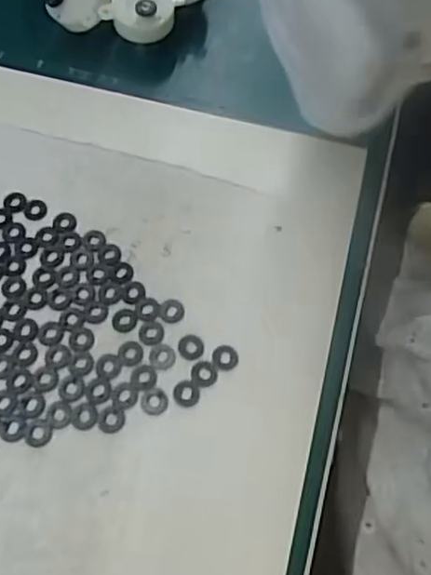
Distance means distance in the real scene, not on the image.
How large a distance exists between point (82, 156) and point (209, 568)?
0.19 m

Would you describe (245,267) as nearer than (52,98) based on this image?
Yes

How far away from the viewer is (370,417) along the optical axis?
370mm

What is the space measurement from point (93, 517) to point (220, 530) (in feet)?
0.15

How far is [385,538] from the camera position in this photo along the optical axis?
0.36 m

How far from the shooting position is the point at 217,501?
250 mm

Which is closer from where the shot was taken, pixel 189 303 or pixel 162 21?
pixel 189 303

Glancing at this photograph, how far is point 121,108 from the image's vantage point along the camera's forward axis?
0.32 metres

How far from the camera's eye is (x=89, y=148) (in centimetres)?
30.9

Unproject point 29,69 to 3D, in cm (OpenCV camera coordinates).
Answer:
(-9.8, -11.6, 32.8)

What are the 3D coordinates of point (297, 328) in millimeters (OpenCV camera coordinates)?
(35, 16, 274)

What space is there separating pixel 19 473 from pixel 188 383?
7.2 centimetres

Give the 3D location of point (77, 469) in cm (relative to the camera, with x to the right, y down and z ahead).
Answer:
(-5.2, 6.8, 25.1)

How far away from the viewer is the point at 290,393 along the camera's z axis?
0.27 metres

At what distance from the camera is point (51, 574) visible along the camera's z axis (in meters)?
0.24

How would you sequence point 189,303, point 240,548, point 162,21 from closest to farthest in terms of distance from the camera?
point 240,548
point 189,303
point 162,21

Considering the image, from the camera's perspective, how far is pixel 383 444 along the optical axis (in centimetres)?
36.3

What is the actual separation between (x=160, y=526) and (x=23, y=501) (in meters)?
0.05

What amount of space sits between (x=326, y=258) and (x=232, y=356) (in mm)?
61

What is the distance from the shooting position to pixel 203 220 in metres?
0.29

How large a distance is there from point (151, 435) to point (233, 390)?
0.121 feet

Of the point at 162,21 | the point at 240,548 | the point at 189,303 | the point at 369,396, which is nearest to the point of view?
the point at 240,548
